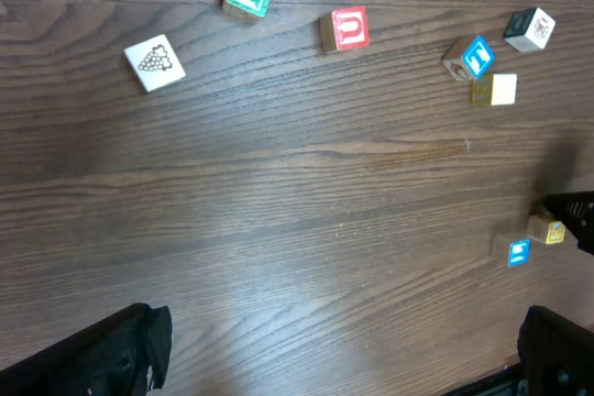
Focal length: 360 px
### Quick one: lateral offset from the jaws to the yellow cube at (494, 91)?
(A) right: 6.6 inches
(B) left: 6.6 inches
A

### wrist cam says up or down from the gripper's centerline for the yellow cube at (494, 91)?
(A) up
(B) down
A

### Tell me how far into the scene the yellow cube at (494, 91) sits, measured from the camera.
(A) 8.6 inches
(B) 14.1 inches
B

